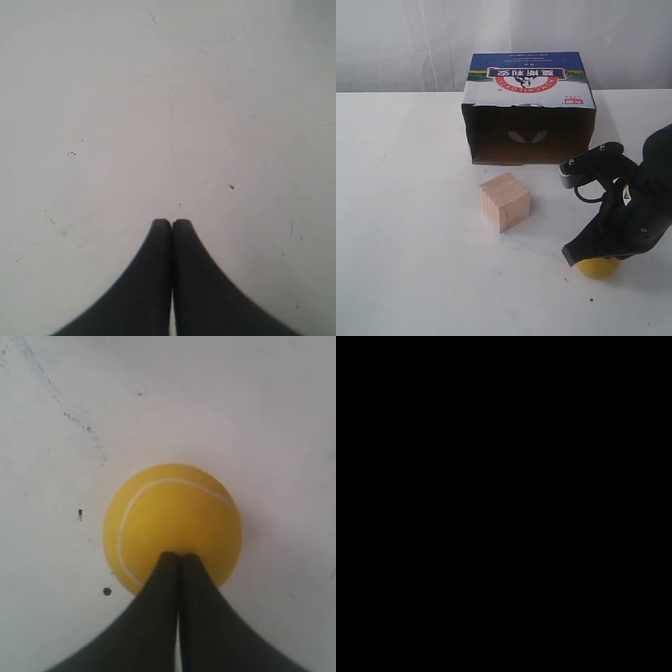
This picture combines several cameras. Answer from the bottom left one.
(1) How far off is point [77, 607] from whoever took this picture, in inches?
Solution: 7.2
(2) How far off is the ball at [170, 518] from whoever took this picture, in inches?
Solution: 5.0
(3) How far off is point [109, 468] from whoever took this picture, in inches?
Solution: 6.9
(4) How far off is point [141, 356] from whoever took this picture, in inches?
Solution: 6.6
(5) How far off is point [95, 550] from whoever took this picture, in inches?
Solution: 7.1
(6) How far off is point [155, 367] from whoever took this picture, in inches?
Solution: 6.6
